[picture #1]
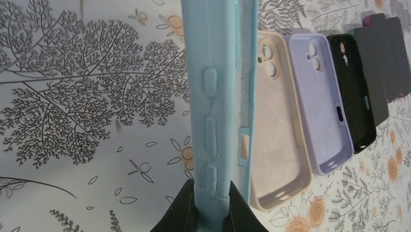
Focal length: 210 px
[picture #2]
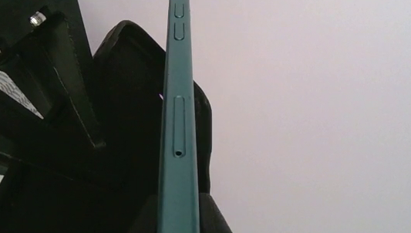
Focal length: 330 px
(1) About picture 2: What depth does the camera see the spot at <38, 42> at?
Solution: Approx. 111 mm.
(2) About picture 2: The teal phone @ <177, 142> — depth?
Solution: Approx. 84 mm.
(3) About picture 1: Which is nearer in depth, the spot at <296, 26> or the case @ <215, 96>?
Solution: The case @ <215, 96>.
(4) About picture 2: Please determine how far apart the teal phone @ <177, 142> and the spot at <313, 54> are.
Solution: Approx. 380 mm.
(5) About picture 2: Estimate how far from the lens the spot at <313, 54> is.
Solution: Approx. 427 mm.
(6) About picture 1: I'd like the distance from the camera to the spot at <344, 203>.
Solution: Approx. 253 mm.
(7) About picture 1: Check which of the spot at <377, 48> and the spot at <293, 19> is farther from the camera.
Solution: The spot at <377, 48>.
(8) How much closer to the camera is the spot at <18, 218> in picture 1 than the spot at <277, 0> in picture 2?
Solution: 316 mm.
